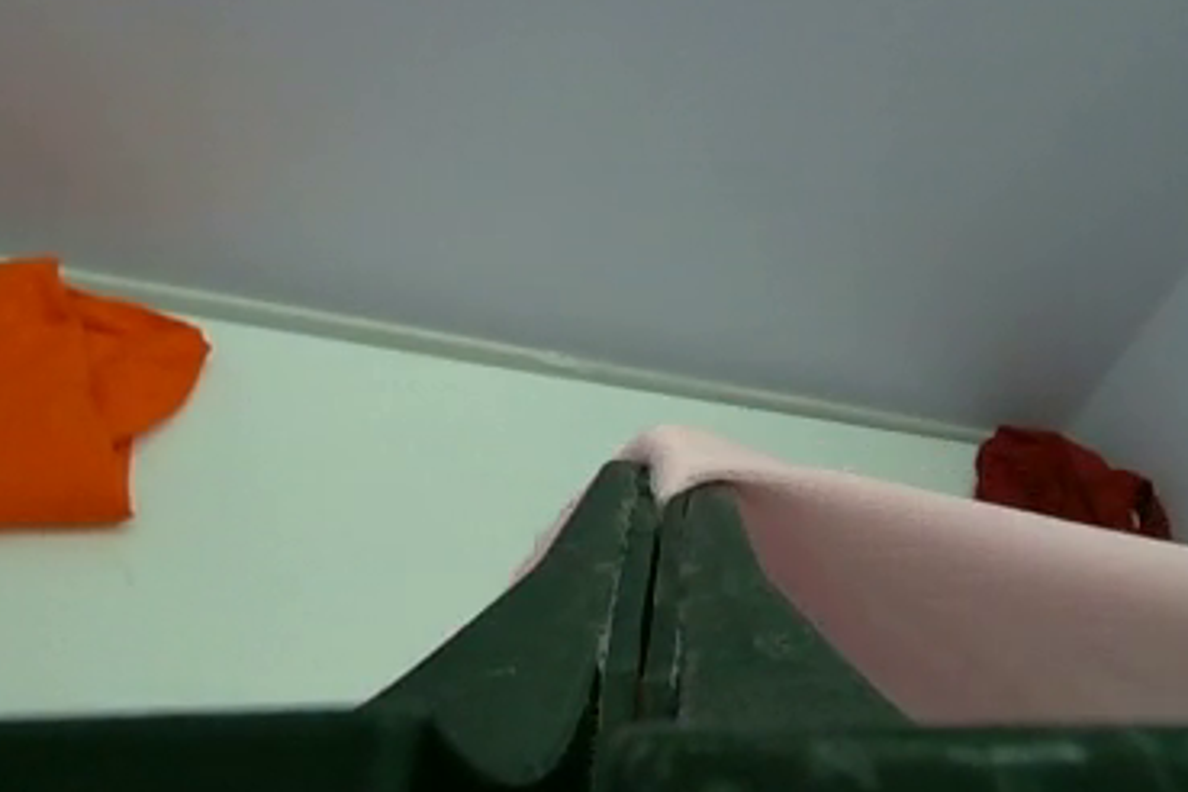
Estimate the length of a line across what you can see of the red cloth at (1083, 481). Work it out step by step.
Physical size ≈ 17.0 cm
Opposite edges: (977, 457), (1156, 498)
Apparent size = sqrt((1156 - 977)^2 + (498 - 457)^2) = 184 px
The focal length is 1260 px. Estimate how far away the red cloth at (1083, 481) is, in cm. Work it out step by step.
Distance from the camera = focal length * physical size / apparent size = 1260 * 17.0 / 184 = 116.4 cm
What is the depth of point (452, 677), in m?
0.081
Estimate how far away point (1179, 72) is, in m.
1.036
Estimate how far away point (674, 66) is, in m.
0.900
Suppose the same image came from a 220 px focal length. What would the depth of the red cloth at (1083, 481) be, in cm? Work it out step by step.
Distance from the camera = focal length * physical size / apparent size = 220 * 17.0 / 184 = 20.3 cm
